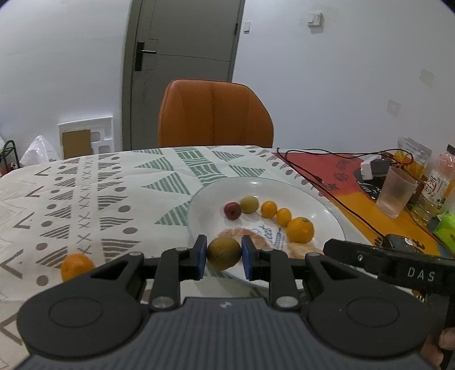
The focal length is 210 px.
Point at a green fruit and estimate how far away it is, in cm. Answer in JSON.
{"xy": [249, 204], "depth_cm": 29.7}
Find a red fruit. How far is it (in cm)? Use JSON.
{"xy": [232, 210], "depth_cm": 28.1}
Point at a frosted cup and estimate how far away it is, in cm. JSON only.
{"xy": [395, 191], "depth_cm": 34.9}
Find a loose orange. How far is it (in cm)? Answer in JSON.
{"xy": [76, 266], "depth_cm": 15.0}
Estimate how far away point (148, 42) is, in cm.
116.9
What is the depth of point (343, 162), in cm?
62.6
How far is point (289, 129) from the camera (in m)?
1.137
